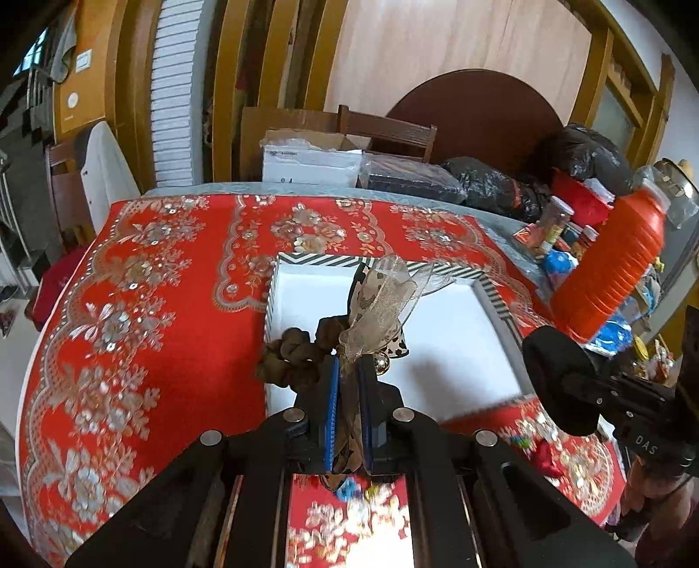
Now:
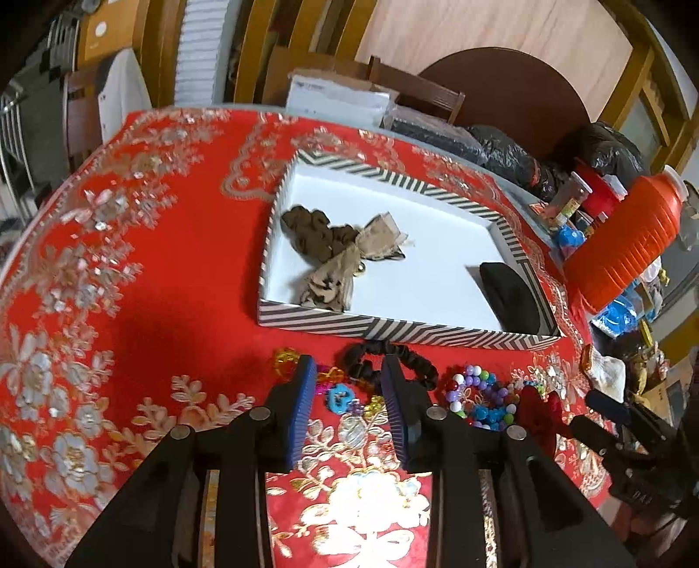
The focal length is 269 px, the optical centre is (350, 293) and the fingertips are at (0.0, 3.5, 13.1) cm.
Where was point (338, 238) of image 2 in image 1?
[326, 350]
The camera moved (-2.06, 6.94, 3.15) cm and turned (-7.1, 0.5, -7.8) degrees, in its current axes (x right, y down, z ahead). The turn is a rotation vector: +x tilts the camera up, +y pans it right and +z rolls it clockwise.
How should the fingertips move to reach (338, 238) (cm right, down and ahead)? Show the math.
In image 1: (326, 350)
Lens distortion: small
Corrected for the turn = (326, 350) rotated by (7.1, -0.5, 7.8) degrees = (319, 312)
Disparity in y = 312 - 238 = 74 px
Pixels from centre = 312 - 293 = 19 px
Depth = (focal length × move down - pixels from centre × move ahead) / disparity = (269 × 6.94 - 19 × 3.15) / 74 = (1866.86 - 59.85) / 74 = 1807.01 / 74 = 24.4 cm
Right of the camera = (x - centre x) × depth / focal length = (338 - 350) × 24.4 / 269 = -1.1 cm
Down from the camera = (y - centre y) × depth / focal length = (238 - 293) × 24.4 / 269 = -5.0 cm
Offset = (right, down, depth) - fingertips = (-1.1, -5.0, 24.4) - (0.0, 3.5, 13.1) = (-1.1, -8.5, 11.3) cm
Between the fingers? no
